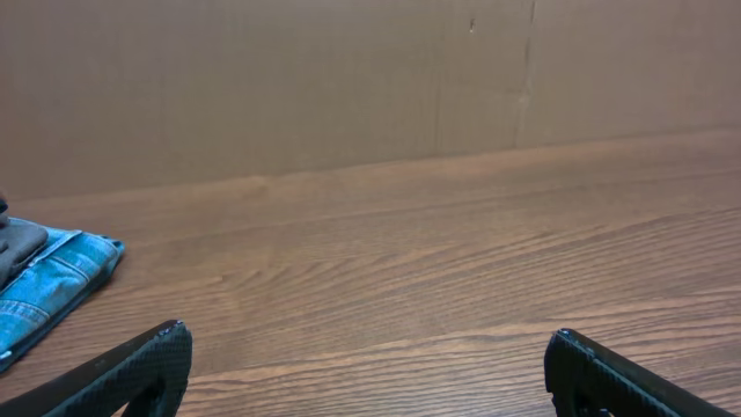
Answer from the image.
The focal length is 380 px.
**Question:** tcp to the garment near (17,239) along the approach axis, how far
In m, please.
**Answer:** Around 0.210 m to go.

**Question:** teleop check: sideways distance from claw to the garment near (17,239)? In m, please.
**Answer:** Looks like 0.310 m to the left.

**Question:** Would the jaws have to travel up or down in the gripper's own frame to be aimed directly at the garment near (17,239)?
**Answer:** It's down in the gripper's frame.

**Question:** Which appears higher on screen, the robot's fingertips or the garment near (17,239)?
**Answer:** The garment near (17,239) is higher in the 2D image.

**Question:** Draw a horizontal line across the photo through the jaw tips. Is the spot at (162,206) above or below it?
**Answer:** The spot at (162,206) appears above the jaw tips in the photo.

